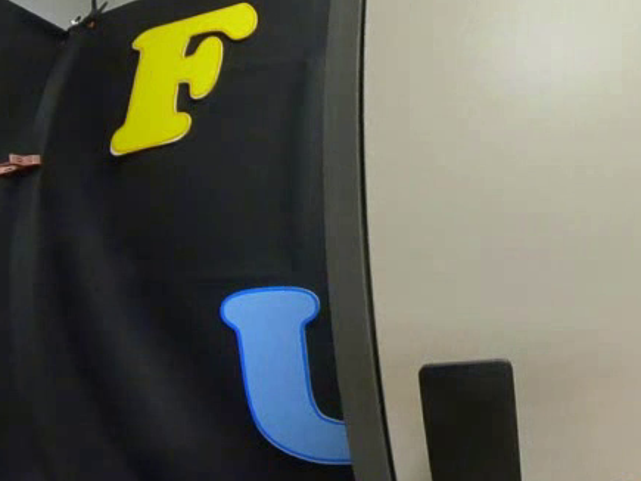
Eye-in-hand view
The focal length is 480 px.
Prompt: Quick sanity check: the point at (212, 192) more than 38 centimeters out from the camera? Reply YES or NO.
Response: YES

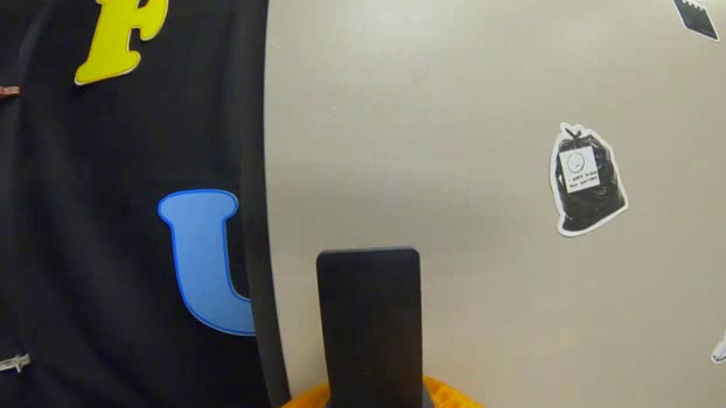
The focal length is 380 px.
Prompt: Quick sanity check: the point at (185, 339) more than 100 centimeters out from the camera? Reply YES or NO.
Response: NO

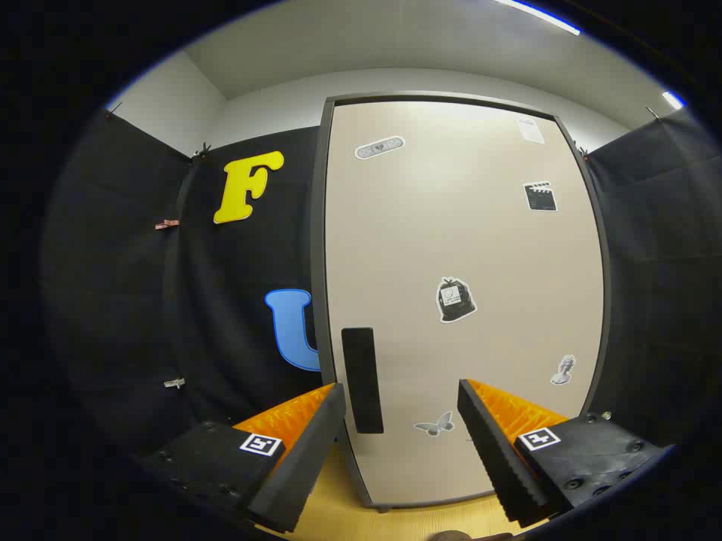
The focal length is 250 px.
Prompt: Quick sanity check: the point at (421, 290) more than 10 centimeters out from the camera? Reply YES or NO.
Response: YES

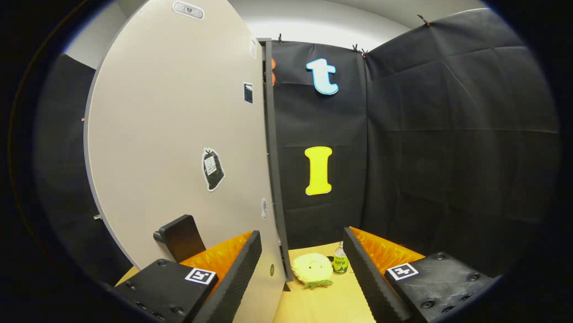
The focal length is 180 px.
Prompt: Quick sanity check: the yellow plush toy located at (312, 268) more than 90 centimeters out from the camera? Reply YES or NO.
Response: NO

